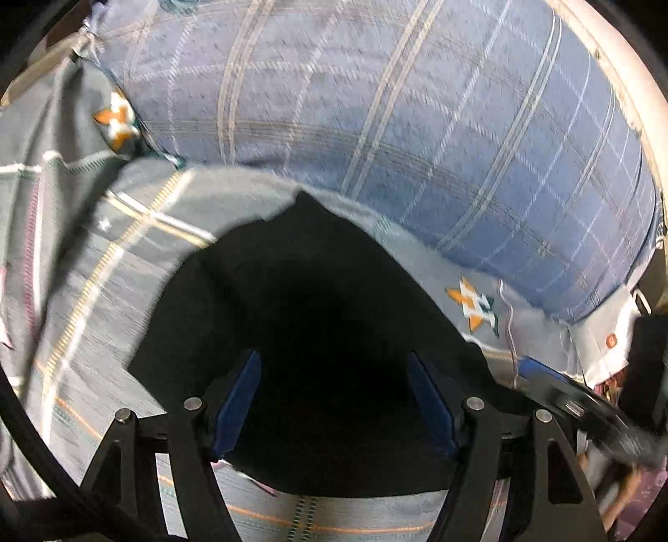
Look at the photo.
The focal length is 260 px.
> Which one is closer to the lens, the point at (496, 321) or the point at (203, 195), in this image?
point at (203, 195)
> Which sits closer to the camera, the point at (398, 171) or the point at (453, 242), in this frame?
point at (398, 171)
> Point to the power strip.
No power strip in this image
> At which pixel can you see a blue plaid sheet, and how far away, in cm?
(417, 124), 21.6 centimetres
